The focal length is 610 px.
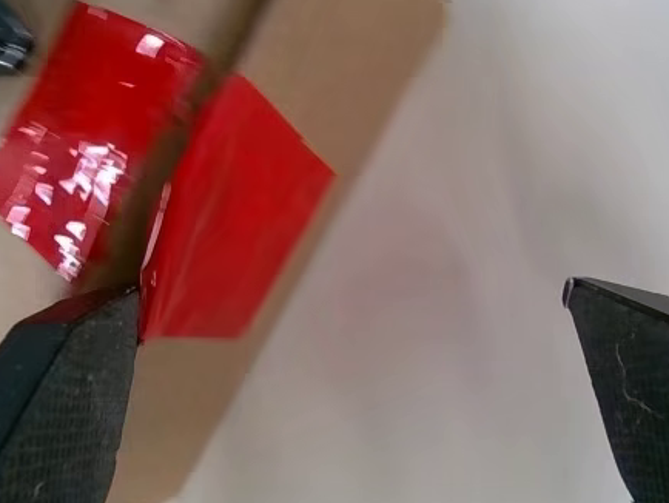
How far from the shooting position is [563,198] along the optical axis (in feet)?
0.422

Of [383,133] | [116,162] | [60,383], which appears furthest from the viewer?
[383,133]

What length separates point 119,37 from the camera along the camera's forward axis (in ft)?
0.344

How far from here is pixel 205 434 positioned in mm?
154

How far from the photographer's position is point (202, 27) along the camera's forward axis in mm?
100

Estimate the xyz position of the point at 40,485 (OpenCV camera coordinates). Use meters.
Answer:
(-0.031, 0.024, 0.063)

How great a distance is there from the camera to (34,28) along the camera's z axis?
4.94 inches

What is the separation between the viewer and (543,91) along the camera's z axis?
135 millimetres

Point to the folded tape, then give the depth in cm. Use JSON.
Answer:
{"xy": [236, 210], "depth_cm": 11.2}

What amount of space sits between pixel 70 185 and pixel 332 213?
0.064 meters

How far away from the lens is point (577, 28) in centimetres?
13.4

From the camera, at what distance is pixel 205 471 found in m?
0.159

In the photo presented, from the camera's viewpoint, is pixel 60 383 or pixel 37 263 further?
pixel 37 263

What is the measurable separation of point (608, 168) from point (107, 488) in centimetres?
11.0

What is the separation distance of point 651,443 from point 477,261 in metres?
0.061

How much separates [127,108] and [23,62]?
40 millimetres

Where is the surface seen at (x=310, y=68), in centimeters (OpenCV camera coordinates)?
(-0.4, -3.4, 11.3)
